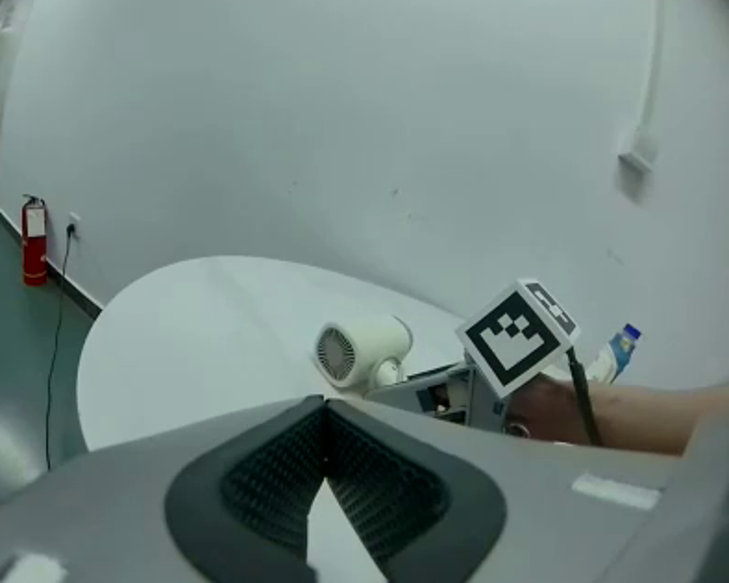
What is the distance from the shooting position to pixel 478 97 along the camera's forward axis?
56.2 centimetres

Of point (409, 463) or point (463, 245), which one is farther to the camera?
point (463, 245)

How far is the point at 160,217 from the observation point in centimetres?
77.1

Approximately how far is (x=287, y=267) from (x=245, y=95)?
520 mm

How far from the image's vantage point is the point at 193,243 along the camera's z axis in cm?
78.2

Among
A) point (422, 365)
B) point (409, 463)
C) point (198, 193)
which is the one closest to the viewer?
point (409, 463)

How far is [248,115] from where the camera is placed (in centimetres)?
63.3

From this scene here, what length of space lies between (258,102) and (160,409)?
0.76 metres

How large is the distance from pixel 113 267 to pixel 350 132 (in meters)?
1.08

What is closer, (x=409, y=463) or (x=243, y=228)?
(x=409, y=463)

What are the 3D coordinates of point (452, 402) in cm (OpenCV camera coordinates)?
(7.8, 9.7, 23.8)

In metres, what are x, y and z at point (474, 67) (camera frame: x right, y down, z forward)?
(0.282, -0.523, 0.537)

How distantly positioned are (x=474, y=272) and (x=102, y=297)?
58.32 inches

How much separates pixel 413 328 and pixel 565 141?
58.7 cm

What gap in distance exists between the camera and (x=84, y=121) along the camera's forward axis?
26.88 inches

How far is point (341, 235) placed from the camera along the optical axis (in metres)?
0.71

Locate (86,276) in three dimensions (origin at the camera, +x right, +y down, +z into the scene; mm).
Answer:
(-1294, -40, 929)

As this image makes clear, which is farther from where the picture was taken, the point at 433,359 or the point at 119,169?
the point at 119,169

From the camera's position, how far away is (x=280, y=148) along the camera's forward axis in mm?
656

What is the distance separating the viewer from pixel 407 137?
0.61 metres

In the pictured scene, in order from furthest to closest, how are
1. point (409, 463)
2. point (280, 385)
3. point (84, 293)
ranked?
1. point (84, 293)
2. point (280, 385)
3. point (409, 463)

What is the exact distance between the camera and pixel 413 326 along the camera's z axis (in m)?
0.57

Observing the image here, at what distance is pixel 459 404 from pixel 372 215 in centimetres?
53.9
